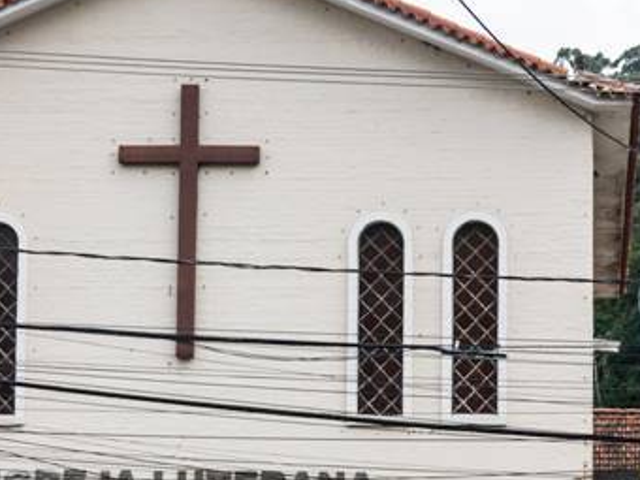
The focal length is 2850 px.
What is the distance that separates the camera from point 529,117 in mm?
37283

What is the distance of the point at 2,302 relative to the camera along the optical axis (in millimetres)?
37724

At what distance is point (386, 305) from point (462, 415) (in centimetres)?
175

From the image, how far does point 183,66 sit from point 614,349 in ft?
22.4

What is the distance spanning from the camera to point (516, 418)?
36.8 meters

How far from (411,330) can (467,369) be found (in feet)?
2.96

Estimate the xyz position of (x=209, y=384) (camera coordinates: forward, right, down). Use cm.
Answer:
(3707, -142, 188)

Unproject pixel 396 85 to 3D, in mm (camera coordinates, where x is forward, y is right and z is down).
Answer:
(37494, 1003, -2032)

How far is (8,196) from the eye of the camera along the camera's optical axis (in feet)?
124

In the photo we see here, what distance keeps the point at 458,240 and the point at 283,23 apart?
370cm

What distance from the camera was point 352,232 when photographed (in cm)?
3724

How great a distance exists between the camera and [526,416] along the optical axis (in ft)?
121

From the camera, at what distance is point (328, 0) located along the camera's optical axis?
37.5 metres

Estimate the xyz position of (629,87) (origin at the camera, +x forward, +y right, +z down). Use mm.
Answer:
(36360, 3966, -1957)

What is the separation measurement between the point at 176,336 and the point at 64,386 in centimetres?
158

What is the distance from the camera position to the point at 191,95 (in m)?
37.6

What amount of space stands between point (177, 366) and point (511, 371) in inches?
171

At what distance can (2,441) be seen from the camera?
37147 millimetres
